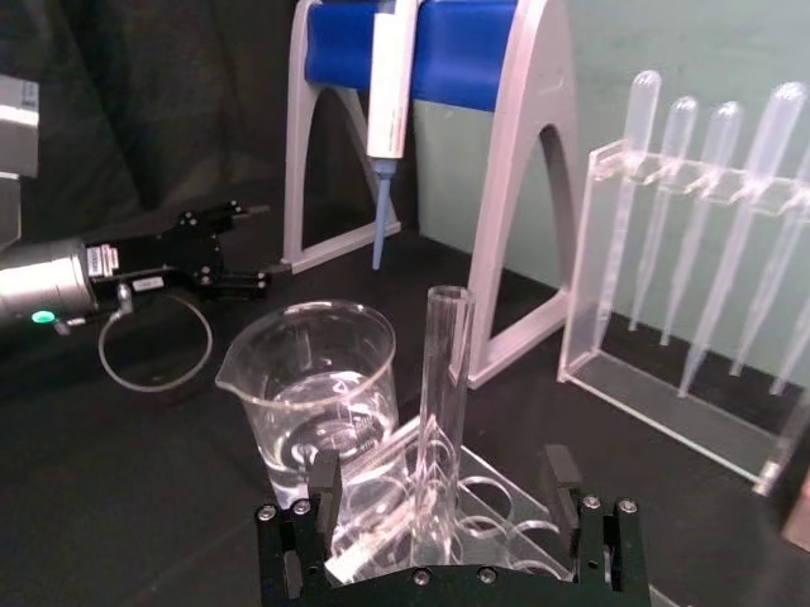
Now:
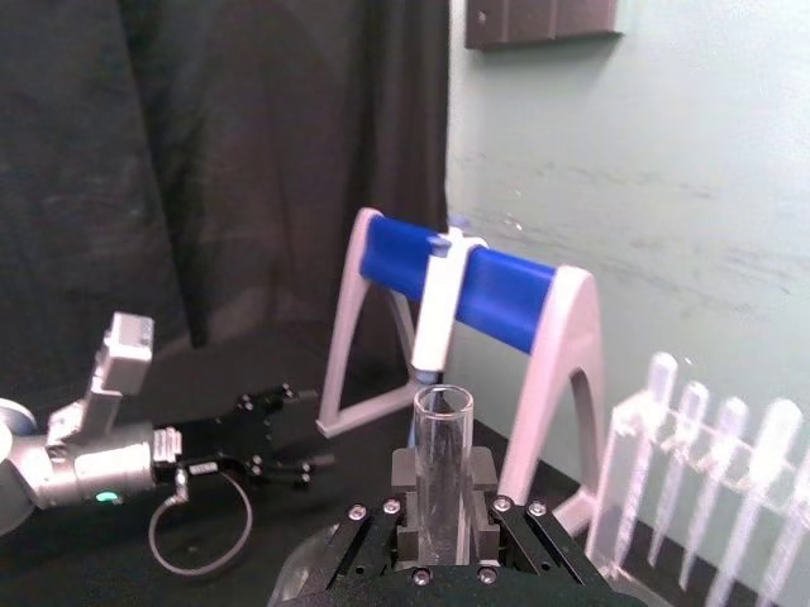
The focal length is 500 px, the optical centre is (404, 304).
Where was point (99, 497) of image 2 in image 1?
[34, 318]
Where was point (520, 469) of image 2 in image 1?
[491, 244]
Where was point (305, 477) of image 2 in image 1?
[261, 284]
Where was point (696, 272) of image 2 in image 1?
[681, 66]
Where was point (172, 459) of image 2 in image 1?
[110, 274]
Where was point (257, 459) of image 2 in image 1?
[206, 269]
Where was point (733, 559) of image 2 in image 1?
[717, 297]
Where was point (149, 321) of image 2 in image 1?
[34, 85]
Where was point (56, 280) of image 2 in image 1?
out of view
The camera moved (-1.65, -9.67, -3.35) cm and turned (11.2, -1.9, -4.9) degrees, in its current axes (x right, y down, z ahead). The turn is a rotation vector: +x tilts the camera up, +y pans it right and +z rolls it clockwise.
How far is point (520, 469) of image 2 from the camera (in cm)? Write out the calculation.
In image 1: (491, 244)
Lens distortion: small
Corrected for the turn = (491, 244) rotated by (-11.2, 1.9, 4.9) degrees = (509, 350)
Disparity in y = 350 - 469 = -119 px
Pixels from centre = 350 - 304 = 46 px
Depth = (focal length * move down - pixels from centre * move ahead) / disparity = (500 * (-9.67) - 46 * (-3.35)) / (-119) = (-4835 - (-154.1)) / (-119) = -4680.9 / (-119) = 39.3 cm
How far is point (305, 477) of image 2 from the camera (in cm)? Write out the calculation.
In image 1: (261, 284)
Lens distortion: small
Corrected for the turn = (261, 284) rotated by (-11.2, 1.9, 4.9) degrees = (276, 370)
Disparity in y = 370 - 477 = -107 px
Pixels from centre = 370 - 304 = 66 px
Depth = (focal length * move down - pixels from centre * move ahead) / disparity = (500 * (-9.67) - 66 * (-3.35)) / (-107) = (-4835 - (-221.1)) / (-107) = -4613.9 / (-107) = 43.1 cm
